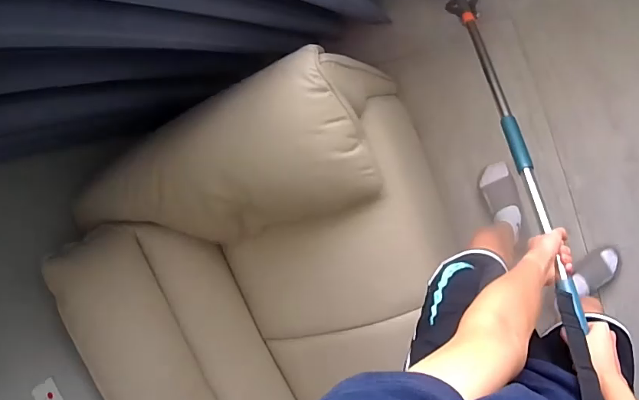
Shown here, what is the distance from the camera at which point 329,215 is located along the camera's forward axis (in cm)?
113.8

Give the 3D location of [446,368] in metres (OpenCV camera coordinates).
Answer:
(0.094, 0.132, 0.341)

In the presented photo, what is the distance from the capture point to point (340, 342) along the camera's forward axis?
1318mm

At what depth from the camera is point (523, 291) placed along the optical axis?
50.5 cm

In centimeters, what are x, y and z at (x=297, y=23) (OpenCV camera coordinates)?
(-6.9, -42.3, 109.4)

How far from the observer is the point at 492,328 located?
0.411m

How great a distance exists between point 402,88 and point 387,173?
44.3cm

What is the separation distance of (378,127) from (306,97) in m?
0.250

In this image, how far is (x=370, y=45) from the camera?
140.0 centimetres

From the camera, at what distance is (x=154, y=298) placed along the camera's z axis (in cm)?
132.5

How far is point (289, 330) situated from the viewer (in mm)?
1378

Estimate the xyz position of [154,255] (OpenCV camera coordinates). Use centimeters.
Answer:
(-49.5, 15.9, 132.6)

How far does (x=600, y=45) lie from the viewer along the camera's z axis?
1.143 metres

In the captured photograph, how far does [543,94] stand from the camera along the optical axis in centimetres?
125.3

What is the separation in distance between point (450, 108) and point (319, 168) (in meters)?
0.523
